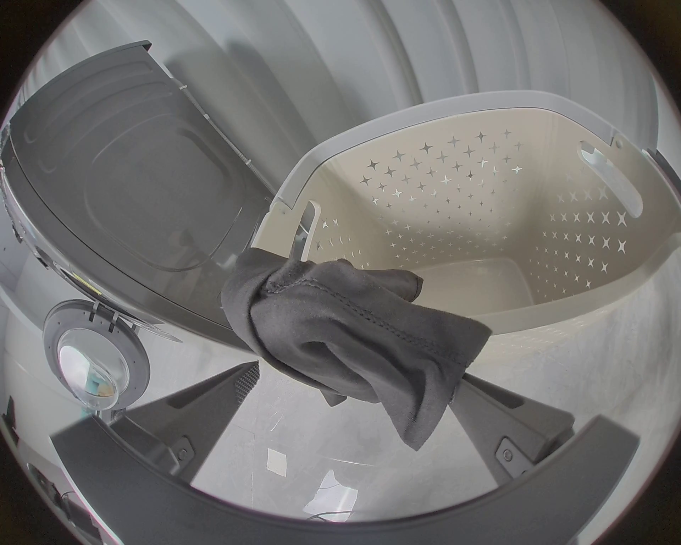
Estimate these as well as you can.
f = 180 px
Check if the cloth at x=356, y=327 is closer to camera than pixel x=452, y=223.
Yes.
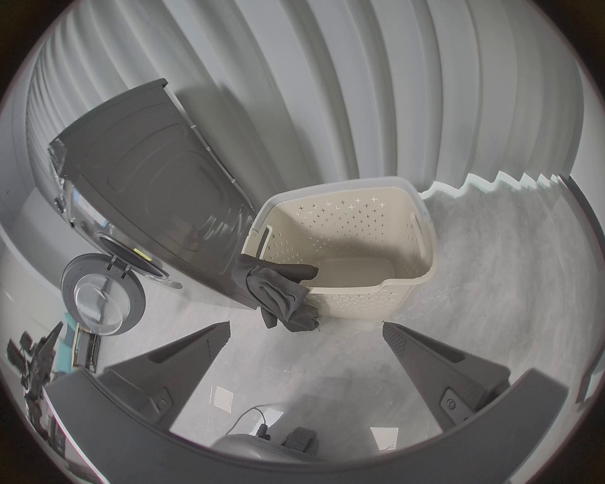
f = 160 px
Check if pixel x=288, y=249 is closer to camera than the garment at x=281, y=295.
No.
